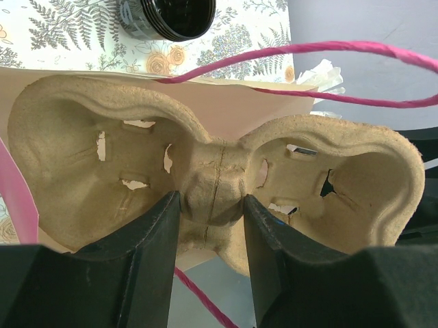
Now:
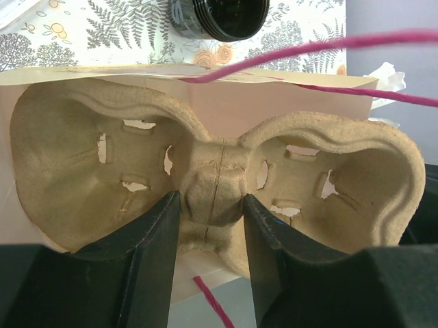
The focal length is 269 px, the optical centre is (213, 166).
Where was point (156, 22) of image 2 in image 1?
[105, 24]
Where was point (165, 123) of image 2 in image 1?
moved
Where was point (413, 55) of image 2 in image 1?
[349, 55]
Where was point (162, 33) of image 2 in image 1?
[112, 35]
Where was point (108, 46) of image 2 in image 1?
[54, 46]
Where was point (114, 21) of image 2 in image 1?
[60, 21]
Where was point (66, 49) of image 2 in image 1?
[7, 49]
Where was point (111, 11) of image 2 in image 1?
[55, 11]
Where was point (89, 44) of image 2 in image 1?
[33, 45]
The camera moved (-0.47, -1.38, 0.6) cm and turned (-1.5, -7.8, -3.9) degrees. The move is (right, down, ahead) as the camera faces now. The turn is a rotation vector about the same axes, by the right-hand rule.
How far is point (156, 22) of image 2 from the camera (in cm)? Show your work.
Same point in image 1: (105, 24)
Lens distortion: small
With the camera's turn undone = (105, 24) rotated by (1.5, 7.8, 3.9) degrees = (154, 15)
Disparity in y = 15 − 22 = -7 px, too small to triangulate
Depth ≈ 35.2 cm
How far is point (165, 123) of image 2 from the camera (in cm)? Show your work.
Same point in image 1: it moved, so can't triangulate
Depth ≈ 15.3 cm
